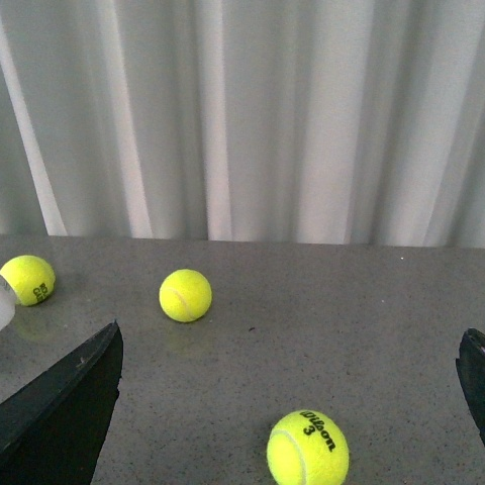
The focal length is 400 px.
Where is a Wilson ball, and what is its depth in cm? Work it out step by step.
Pixel: (307, 448)
Opposite edges: (267, 447), (348, 447)
Size in pixels = 348 − 267 = 81 px
Real size ≈ 6.7 cm
Depth = focal length × real size ÷ size in pixels = 400 × 6.7 ÷ 81 = 33.1 cm
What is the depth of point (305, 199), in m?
0.70
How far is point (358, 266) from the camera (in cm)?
66.8
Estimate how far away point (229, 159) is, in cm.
64.4
